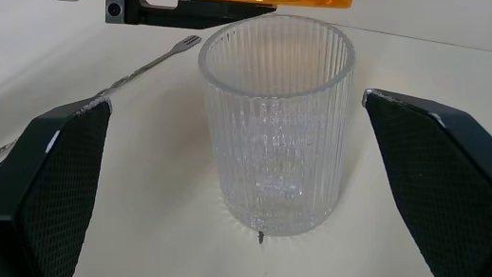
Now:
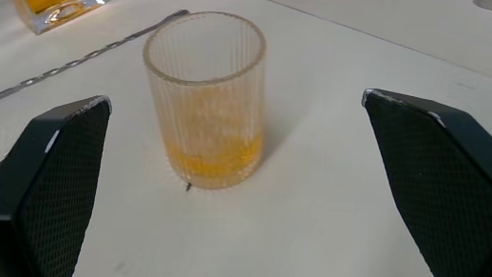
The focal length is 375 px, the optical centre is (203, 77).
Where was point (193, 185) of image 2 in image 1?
[265, 233]
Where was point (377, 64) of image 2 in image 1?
[425, 65]
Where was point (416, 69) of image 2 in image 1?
[470, 64]
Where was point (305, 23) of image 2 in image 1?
hidden
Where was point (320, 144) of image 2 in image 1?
hidden
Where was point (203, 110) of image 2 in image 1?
[289, 134]
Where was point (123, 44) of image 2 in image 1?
[133, 79]
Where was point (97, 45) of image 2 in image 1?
[102, 84]
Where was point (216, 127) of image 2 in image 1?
[301, 153]
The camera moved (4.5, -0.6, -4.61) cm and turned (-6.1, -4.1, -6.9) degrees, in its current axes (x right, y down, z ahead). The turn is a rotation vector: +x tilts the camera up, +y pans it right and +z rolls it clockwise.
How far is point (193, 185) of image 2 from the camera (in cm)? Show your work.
In image 1: (265, 233)
Lens distortion: small
Corrected for the turn = (265, 233) rotated by (6.1, 4.1, 6.9) degrees = (273, 197)
Shift in x = 273 − 193 = 80 px
Pixels from centre = 273 − 203 = 70 px
Depth = (focal length × move right − pixels from centre × move ahead) / shift = (375 × 4.5 − 70 × (-4.61)) / 80 = (1687.5 − (-322.7)) / 80 = 2010.2 / 80 = 25.1 cm
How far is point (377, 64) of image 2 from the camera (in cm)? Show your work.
In image 1: (425, 65)
Lens distortion: small
Corrected for the turn = (425, 65) rotated by (6.1, 4.1, 6.9) degrees = (467, 53)
Shift in x = 467 − 377 = 90 px
Pixels from centre = 467 − 203 = 264 px
Depth = (focal length × move right − pixels from centre × move ahead) / shift = (375 × 4.5 − 264 × (-4.61)) / 90 = (1687.5 − (-1217.04)) / 90 = 2904.54 / 90 = 32.3 cm
